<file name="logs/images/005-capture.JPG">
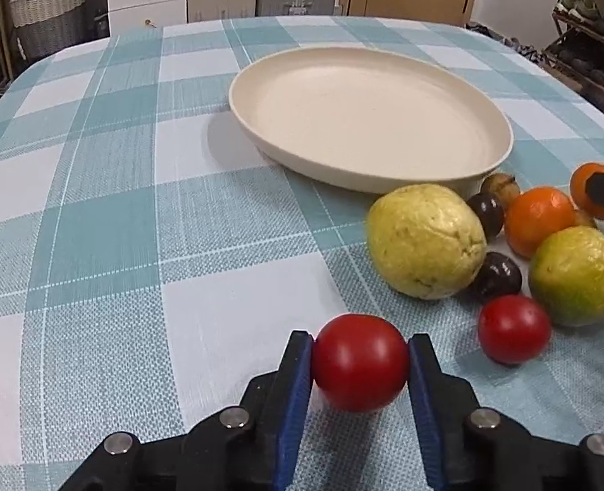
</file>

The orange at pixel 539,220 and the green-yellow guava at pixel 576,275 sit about 4 cm from each other.
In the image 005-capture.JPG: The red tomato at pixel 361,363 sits 11 cm from the camera.
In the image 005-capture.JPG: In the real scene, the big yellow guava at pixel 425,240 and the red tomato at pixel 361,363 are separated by 7 cm, point to point.
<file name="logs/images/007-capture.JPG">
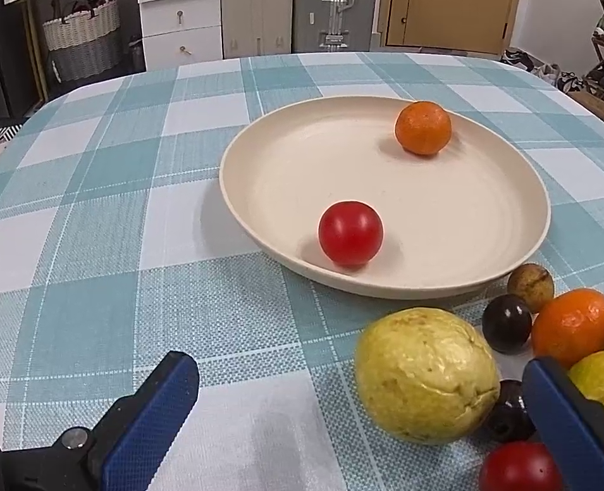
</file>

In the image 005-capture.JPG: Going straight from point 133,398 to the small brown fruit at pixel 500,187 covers 24 cm.
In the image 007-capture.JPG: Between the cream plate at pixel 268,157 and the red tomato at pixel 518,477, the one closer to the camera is the red tomato.
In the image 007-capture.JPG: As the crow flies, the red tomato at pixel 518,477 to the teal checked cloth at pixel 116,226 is 28 cm.
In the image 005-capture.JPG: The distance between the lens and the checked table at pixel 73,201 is 23 cm.
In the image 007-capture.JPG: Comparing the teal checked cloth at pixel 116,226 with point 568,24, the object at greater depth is point 568,24.
